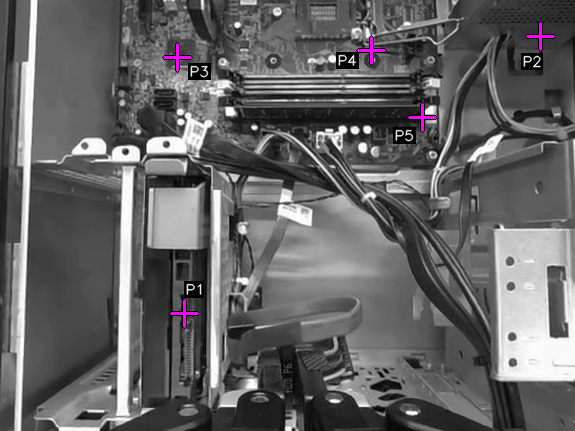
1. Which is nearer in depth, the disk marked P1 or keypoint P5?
the disk marked P1
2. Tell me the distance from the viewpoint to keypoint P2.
12.7 inches
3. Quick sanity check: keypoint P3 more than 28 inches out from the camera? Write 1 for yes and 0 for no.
0
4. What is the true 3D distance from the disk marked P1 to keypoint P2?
12.6 inches
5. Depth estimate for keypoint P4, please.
13.1 inches
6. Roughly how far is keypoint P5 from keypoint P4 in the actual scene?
2.5 inches
